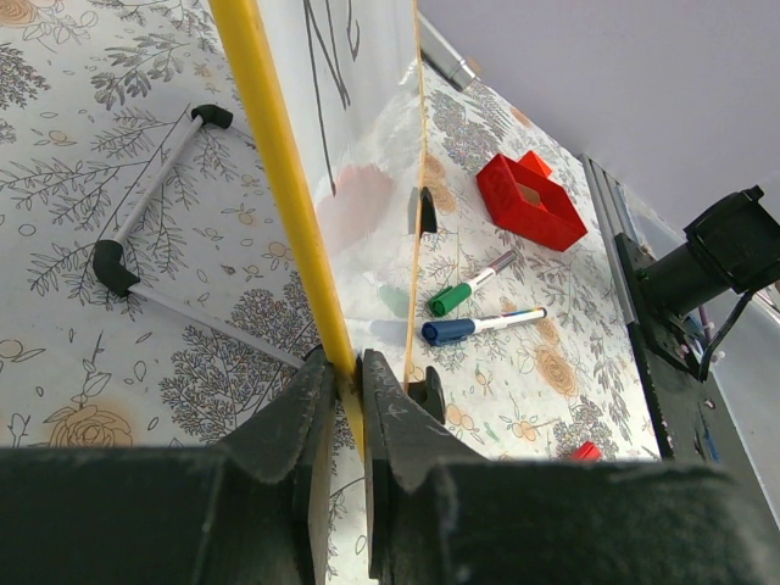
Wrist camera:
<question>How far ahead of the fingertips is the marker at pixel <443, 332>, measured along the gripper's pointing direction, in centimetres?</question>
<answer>10.3 cm</answer>
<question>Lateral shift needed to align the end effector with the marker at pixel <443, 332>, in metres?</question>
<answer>right 0.055 m</answer>
